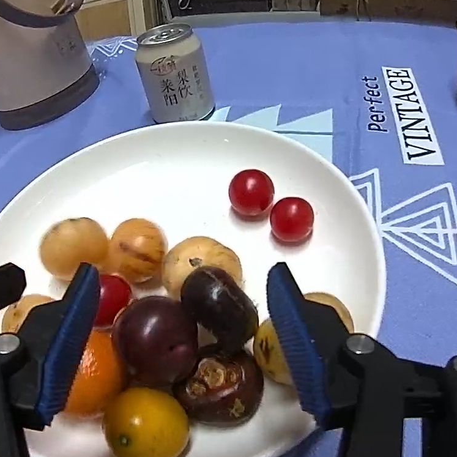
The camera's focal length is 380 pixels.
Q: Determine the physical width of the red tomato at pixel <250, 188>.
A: The red tomato at pixel <250, 188>: about 1.2 in.
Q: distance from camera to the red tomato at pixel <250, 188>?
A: 9.2 in from the camera.
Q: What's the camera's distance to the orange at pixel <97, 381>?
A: The camera is 5.7 in from the orange at pixel <97, 381>.
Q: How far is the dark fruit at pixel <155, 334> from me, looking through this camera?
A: Estimated at 5.5 in.
